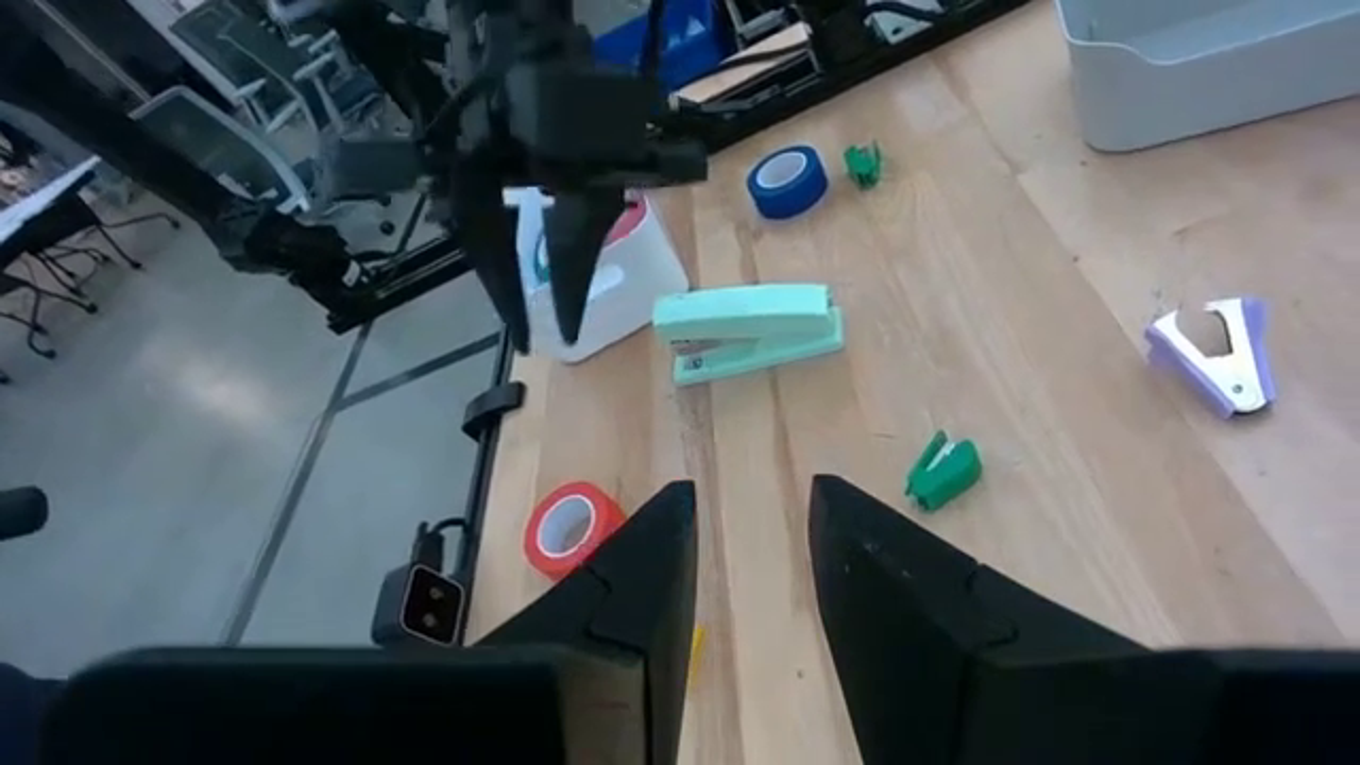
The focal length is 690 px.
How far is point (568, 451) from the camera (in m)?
0.50
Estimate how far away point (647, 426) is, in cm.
47.9
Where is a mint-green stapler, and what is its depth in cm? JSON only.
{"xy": [738, 330], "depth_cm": 43.4}
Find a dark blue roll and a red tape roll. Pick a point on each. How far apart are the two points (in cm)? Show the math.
Dark blue roll: pixel (787, 181), depth ~ 53.3 cm
Red tape roll: pixel (579, 517), depth ~ 43.9 cm
Gap in the image plane ~ 28.3 cm
Depth gap = 53.3 - 43.9 = 9.4 cm
Straight-line distance = sqrt(gap in the image plane**2 + depth gap**2) = sqrt(28.3**2 + 9.4**2) = 29.8 cm
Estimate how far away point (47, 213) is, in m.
4.63
